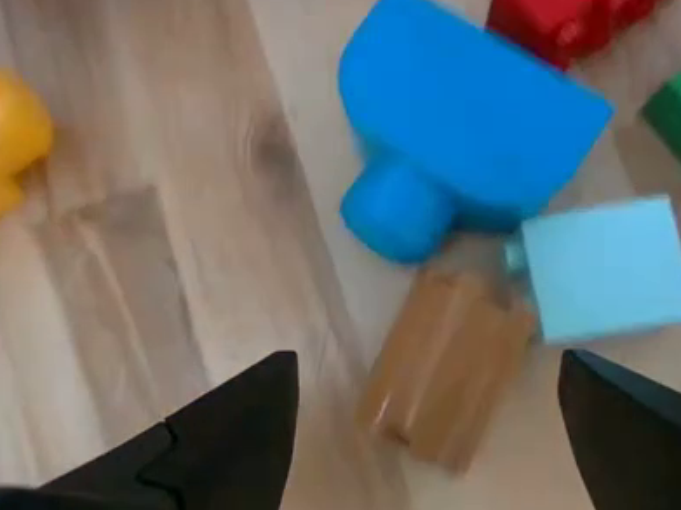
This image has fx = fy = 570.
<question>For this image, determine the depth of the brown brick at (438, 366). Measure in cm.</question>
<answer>12.4</answer>
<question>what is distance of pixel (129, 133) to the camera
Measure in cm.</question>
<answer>17.8</answer>
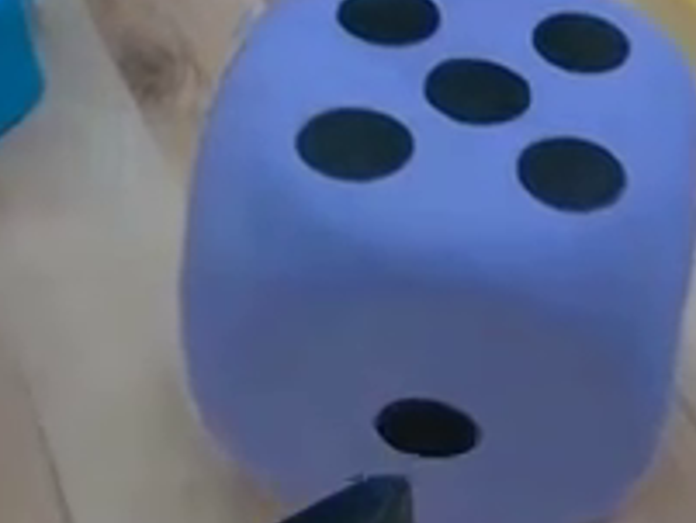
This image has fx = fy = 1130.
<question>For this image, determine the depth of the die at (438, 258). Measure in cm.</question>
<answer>16.3</answer>
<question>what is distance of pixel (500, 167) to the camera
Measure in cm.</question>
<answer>17.1</answer>
